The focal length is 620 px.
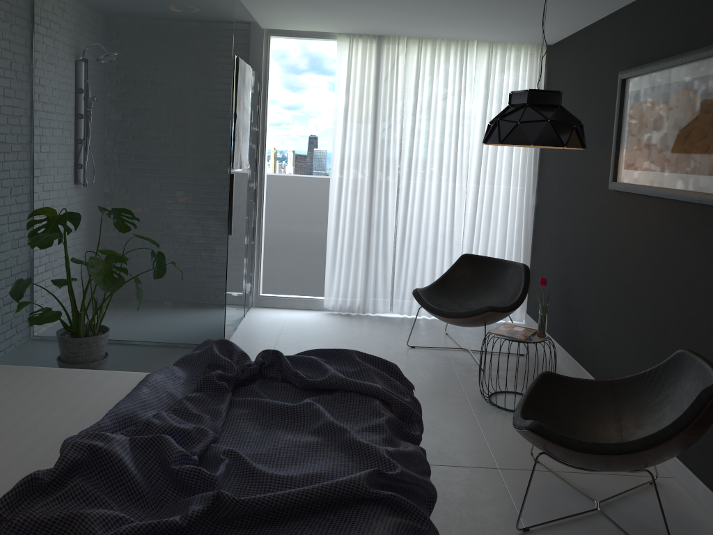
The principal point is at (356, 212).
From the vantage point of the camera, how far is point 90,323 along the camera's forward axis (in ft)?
12.6

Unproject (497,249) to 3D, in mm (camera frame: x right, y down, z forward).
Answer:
(1280, 331, 5584)

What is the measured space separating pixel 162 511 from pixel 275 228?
13.2 feet

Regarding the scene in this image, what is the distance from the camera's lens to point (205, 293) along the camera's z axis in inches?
175

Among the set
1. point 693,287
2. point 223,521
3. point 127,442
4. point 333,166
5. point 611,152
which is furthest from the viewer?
point 333,166

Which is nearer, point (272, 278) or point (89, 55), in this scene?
point (89, 55)

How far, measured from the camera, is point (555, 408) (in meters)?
2.89

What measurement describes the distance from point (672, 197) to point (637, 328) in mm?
812

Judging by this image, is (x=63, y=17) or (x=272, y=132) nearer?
(x=63, y=17)

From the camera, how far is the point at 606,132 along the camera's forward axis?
404 cm

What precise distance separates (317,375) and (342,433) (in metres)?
0.45

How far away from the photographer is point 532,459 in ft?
10.1

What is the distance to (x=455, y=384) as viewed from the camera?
403cm

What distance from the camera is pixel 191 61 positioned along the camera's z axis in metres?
4.27

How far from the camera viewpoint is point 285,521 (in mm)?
1632

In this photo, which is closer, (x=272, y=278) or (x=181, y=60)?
(x=181, y=60)

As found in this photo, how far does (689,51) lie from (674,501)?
2.14 meters

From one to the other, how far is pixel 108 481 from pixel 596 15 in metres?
3.96

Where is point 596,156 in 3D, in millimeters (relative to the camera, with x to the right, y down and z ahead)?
(1629, -382, 4177)

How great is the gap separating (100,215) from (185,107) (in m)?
0.98

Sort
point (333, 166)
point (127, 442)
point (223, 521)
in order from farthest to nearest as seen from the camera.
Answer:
point (333, 166) > point (127, 442) > point (223, 521)

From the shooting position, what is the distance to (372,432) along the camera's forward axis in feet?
6.79

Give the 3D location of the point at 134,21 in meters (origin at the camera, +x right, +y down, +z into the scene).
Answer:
(-1.53, -1.31, 4.24)
